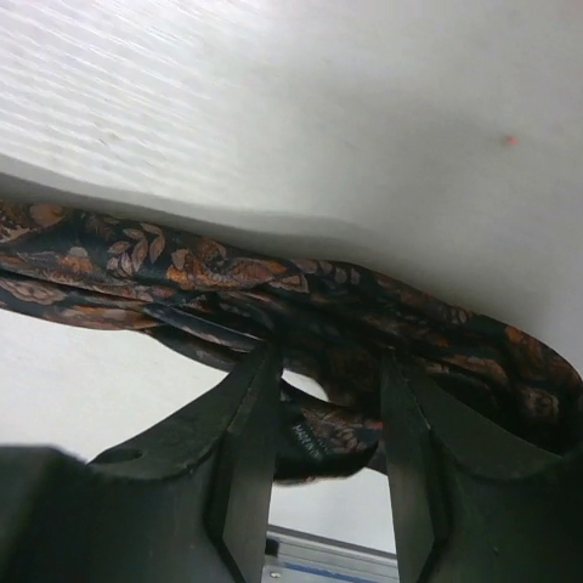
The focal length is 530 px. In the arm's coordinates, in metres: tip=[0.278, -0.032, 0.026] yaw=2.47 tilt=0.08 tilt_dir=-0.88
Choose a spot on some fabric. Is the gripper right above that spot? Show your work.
Fabric: at (69, 266)
Spot straight below the gripper: (332, 355)
Error right in the image ≈ -0.066 m
Error up in the image ≈ 0.030 m
Image right, in the arm's axes = (cos(yaw), sin(yaw)) = (cos(2.47), sin(2.47)) = (-0.783, 0.622)
Image up, in the arm's axes = (-sin(yaw), cos(yaw)) = (-0.622, -0.783)
Move = error right × image right + error up × image up = -0.066 × (-0.783, 0.622) + 0.030 × (-0.622, -0.783) = (0.033, -0.065) m
New position = tip + move = (0.278, -0.032) + (0.033, -0.065) = (0.311, -0.097) m
Length of the move = √(0.033² + (-0.065)²) = 0.073 m
Lined up (within 0.02 m)? 0.073 ≥ 0.02, so no
